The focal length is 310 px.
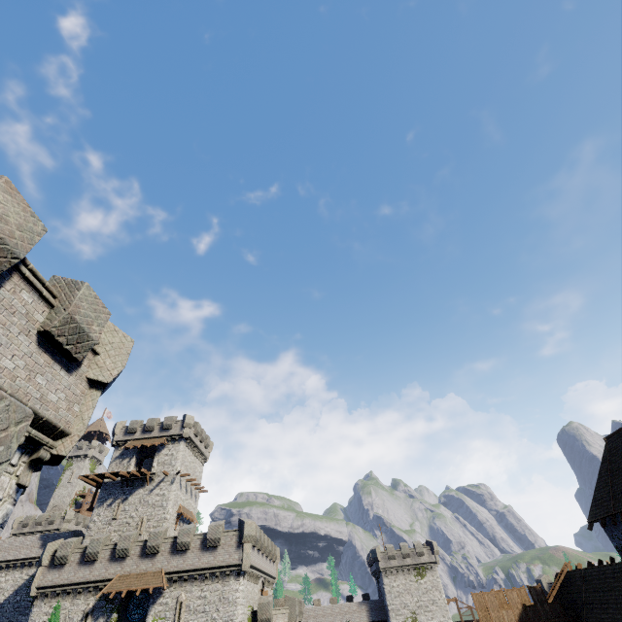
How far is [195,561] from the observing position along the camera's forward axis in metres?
30.3

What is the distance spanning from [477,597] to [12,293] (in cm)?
4102

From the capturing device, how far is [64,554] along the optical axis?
30.9 meters

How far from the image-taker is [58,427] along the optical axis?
7910 millimetres

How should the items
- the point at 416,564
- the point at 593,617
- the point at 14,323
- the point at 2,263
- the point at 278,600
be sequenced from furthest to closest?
the point at 416,564
the point at 278,600
the point at 593,617
the point at 14,323
the point at 2,263

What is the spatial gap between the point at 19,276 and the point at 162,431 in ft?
146

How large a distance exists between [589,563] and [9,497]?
1575 inches

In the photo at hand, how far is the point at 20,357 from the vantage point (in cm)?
712

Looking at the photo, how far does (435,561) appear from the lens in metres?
54.1

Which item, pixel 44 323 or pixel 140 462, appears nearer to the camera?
pixel 44 323

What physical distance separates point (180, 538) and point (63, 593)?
11.2 metres

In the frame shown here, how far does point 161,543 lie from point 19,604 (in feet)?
87.4

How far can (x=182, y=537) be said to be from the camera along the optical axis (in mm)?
31266

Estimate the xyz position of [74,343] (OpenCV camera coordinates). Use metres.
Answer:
(-6.33, 0.87, 8.31)

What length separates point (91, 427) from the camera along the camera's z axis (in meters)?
78.9

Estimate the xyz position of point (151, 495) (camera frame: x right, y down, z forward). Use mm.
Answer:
(-20498, 23613, 39875)

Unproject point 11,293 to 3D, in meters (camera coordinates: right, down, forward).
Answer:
(-6.79, -0.41, 7.04)

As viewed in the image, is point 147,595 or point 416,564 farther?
point 416,564

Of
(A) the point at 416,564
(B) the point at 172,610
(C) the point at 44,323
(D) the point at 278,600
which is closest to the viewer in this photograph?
(C) the point at 44,323

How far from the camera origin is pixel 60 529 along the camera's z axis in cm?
6097

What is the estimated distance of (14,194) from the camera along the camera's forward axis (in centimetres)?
678

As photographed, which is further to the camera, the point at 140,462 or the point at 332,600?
the point at 332,600

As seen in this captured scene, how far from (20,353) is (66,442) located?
2.67 meters
